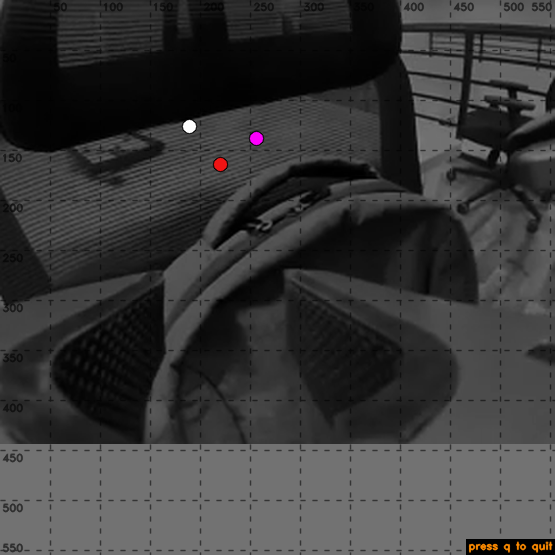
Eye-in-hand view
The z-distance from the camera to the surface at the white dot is 24.3 cm.
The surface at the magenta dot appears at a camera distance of 28.4 cm.
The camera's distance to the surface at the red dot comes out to 27.0 cm.
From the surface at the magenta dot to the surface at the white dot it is 7.2 cm.
